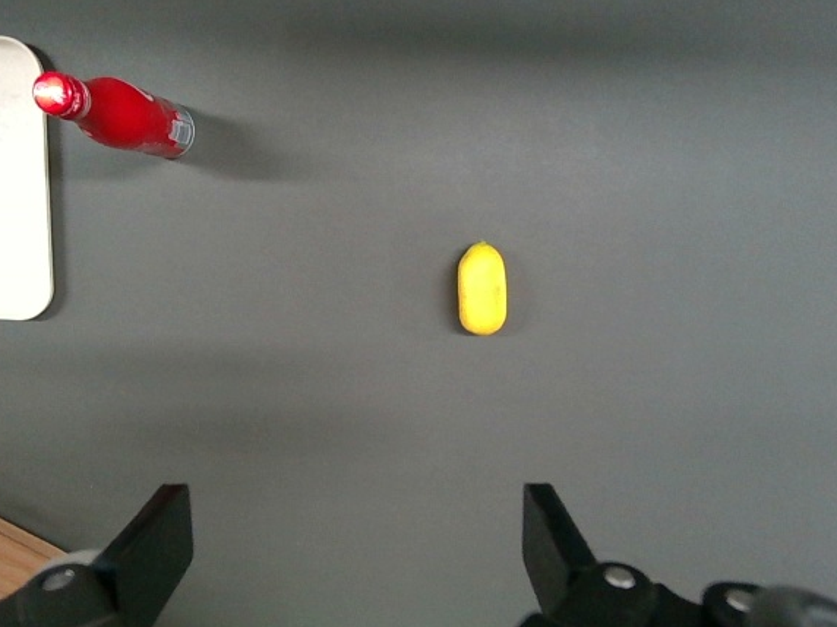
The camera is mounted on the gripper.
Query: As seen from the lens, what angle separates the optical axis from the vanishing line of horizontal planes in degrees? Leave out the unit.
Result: 79
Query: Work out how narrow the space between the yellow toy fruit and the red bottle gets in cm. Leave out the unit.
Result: 27
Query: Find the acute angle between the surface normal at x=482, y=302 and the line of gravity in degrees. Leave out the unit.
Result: 3
